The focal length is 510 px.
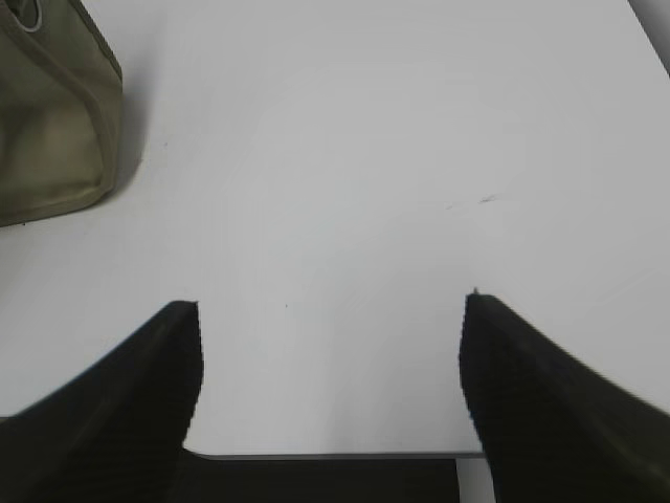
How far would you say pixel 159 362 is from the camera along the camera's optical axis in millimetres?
95

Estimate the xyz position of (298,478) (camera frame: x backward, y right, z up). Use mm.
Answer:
(-302, -22, -143)

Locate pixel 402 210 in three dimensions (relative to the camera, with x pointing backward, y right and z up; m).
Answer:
(-0.388, 0.049, 0.017)

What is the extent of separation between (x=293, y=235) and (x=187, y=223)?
8.6 cm

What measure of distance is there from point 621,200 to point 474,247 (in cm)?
11.2

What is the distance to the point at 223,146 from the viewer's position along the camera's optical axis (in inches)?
17.46

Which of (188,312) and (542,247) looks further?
(542,247)

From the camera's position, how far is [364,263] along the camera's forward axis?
365 millimetres

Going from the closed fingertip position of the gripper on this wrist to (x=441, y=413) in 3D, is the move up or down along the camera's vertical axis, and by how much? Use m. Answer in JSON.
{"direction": "down", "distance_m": 0.081}

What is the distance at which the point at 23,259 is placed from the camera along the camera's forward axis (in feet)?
1.310

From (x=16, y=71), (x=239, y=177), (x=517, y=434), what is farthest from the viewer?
(x=239, y=177)

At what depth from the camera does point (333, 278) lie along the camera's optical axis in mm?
362

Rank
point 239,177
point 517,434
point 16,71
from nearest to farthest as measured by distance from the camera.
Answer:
point 517,434, point 16,71, point 239,177

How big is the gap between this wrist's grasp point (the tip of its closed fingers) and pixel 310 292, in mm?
238

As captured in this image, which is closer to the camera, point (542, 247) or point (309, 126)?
point (542, 247)

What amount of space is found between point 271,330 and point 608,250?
23.4 centimetres

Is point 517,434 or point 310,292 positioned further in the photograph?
point 310,292

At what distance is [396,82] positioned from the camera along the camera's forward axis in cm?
46.3

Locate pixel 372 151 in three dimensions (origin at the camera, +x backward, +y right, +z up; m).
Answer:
(-0.422, 0.029, 0.067)

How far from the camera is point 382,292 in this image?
35.2 centimetres

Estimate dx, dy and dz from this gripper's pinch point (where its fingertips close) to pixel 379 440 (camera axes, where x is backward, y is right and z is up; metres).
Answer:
(-0.178, 0.026, -0.095)

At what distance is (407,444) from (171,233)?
0.232m

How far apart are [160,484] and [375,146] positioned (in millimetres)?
355

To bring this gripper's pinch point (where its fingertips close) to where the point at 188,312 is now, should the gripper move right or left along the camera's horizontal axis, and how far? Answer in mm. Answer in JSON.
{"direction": "left", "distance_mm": 31}

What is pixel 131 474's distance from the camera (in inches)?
3.28

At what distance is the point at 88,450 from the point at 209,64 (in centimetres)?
48.5

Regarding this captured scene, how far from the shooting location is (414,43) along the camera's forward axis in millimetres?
489
